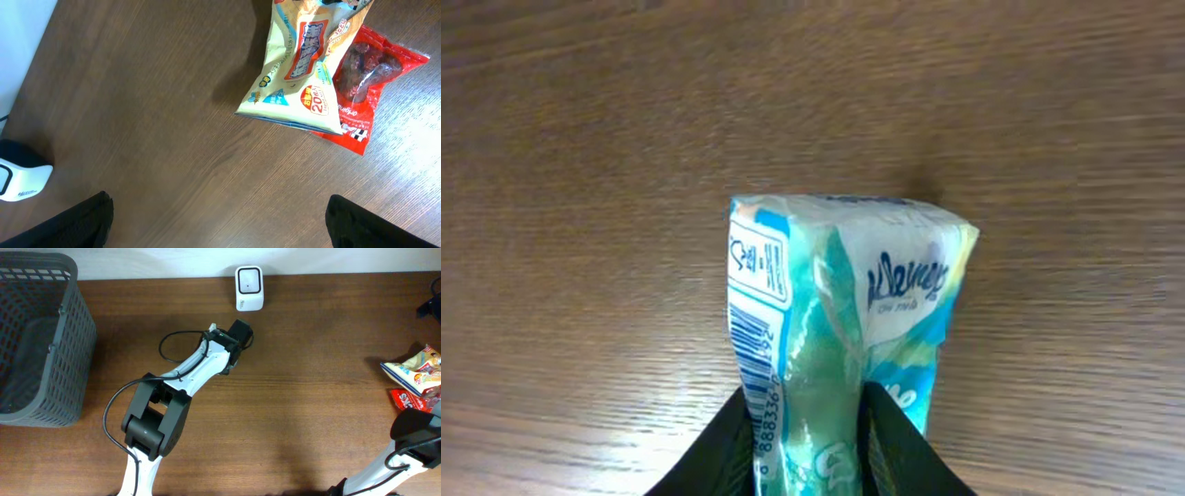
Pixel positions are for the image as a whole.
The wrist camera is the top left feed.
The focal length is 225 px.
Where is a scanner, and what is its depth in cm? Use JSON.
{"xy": [20, 180], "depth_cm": 41.8}
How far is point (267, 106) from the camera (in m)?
0.292
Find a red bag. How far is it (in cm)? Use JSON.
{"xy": [369, 76], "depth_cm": 28.5}
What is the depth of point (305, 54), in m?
0.286
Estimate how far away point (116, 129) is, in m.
0.425
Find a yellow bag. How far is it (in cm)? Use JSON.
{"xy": [311, 69], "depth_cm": 26.9}
